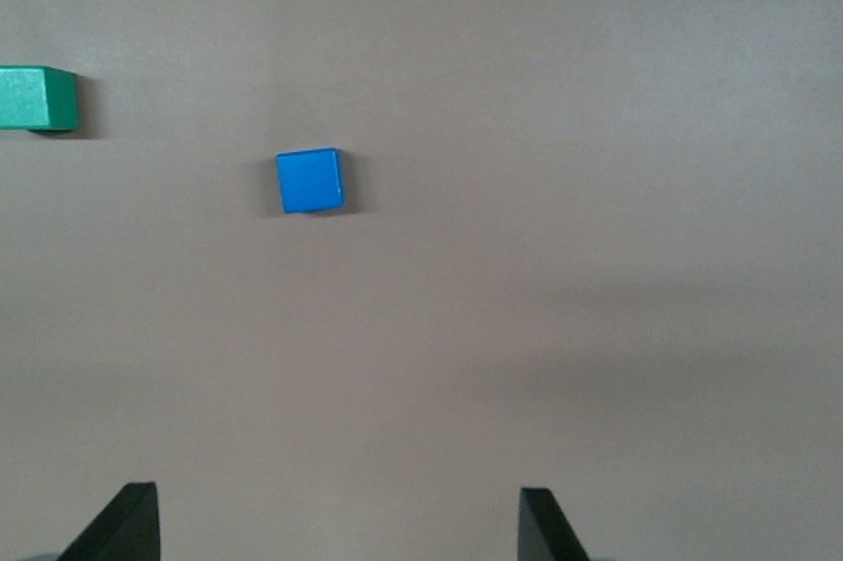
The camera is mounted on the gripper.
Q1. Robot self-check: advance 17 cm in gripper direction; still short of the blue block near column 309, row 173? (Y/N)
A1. Y.

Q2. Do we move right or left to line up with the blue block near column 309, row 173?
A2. Left.

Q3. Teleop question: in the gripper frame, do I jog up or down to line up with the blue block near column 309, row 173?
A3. Up.

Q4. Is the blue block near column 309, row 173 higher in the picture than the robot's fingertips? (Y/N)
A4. Y.

